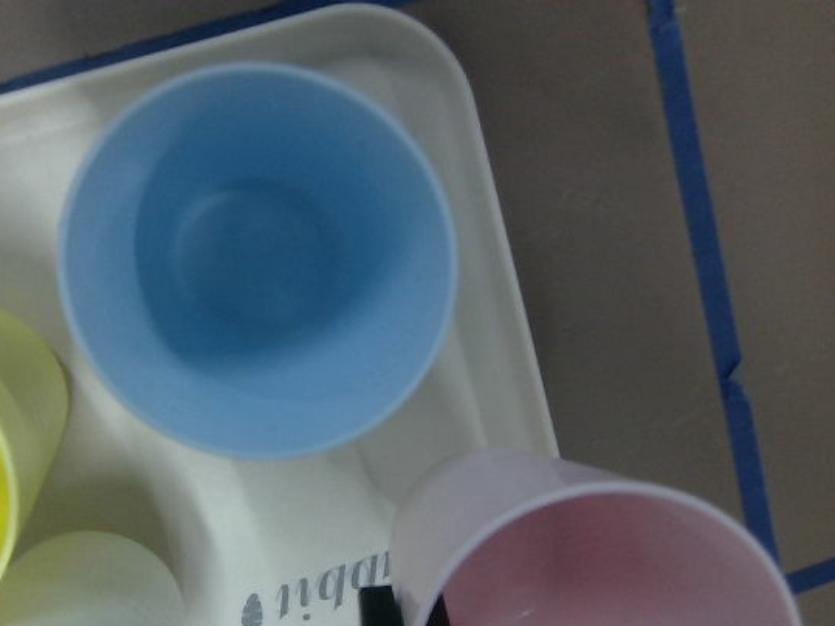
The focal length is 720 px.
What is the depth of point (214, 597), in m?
0.239
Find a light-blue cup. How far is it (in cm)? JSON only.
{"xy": [257, 251], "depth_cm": 21.3}
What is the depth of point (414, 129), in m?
0.216
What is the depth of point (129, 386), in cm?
14.0
